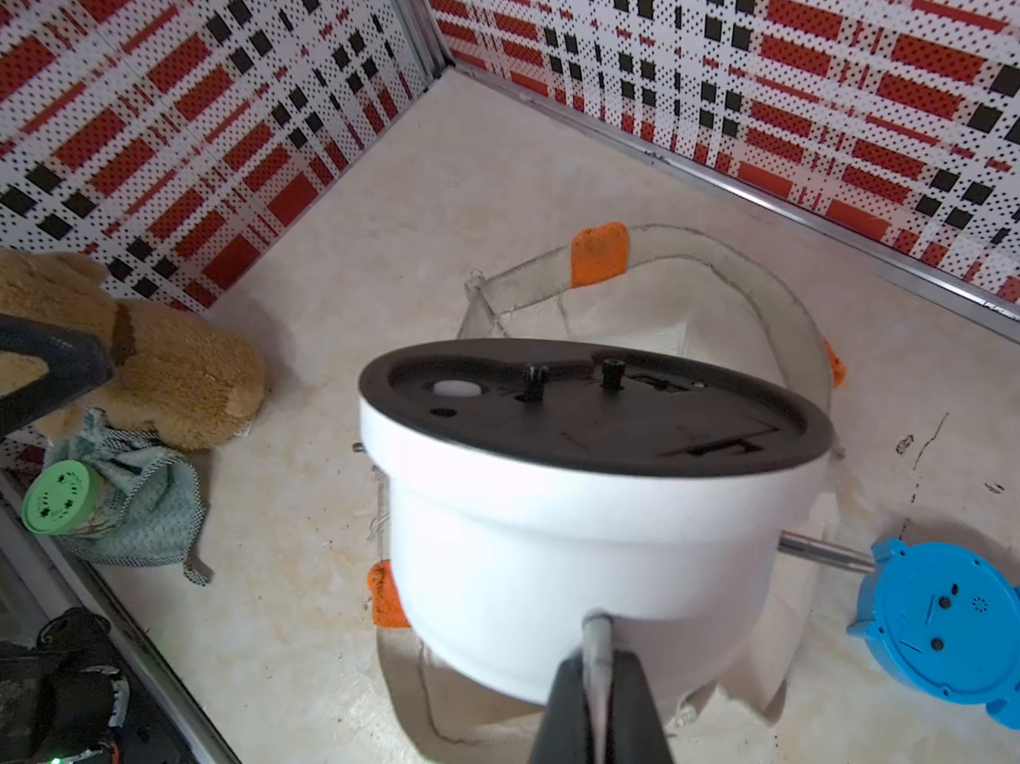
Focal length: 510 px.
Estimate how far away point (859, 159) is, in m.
0.53
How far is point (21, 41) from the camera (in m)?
0.44
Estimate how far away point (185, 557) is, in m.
0.50
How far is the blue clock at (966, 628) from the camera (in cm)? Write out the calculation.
True size ≈ 10.4 cm
Edge pixels: (938, 697), (993, 567)
Size in pixels = √((993 − 938)² + (697 − 567)²) = 141 px
Distance from the camera = focal length × true size ÷ size in pixels = 510 × 10.4 ÷ 141 = 37.6 cm
